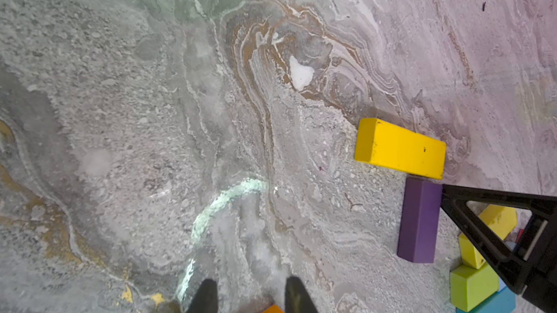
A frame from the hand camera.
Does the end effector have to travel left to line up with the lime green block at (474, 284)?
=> No.
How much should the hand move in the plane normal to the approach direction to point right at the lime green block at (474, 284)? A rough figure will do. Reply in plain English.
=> To center the lime green block at (474, 284) on the tool axis, the gripper moves 8 in to the right and 6 in down.
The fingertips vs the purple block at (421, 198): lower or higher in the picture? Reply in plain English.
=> In the picture, the fingertips appear lower than the purple block at (421, 198).
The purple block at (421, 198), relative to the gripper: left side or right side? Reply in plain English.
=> For alignment with the purple block at (421, 198), the direction of travel is right.
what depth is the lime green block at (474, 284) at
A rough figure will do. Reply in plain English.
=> In this image, the depth of the lime green block at (474, 284) is roughly 11 in.
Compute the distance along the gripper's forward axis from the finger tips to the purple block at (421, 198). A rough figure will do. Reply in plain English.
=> Along the tool axis, the purple block at (421, 198) sits beyond the tool tip by 5 in.
